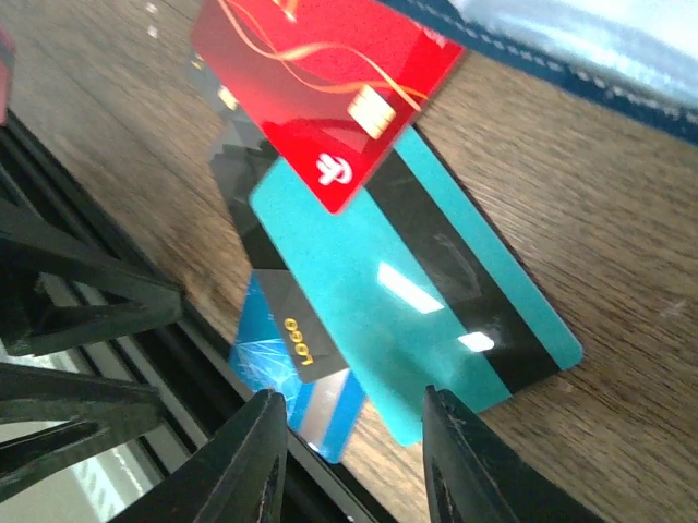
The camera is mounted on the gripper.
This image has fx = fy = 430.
Q1. Could you tell me how far apart point (662,158) and point (639,37) really are (mm)? Roughly is fine. Number only.
A1. 21

Q2. Checking: how far is point (332,86) from my camera right now (mm)? Roughly is fine. Number only.
A2. 110

Q3. Depth of point (279,190) from the viewer (mm)? Roughly is fine. Number only.
A3. 127

Q4. Looking at this photo, what's the depth of point (639,37) (mm)? Roughly is fine. Number only.
A4. 69

Q5. I'm trying to figure out if point (662,158) or point (192,205) is closer to the camera. Which?
A5. point (662,158)

Q6. What is the distance between the camera and point (75,264) (mm)? Roughly is fine. Number only.
A6. 148

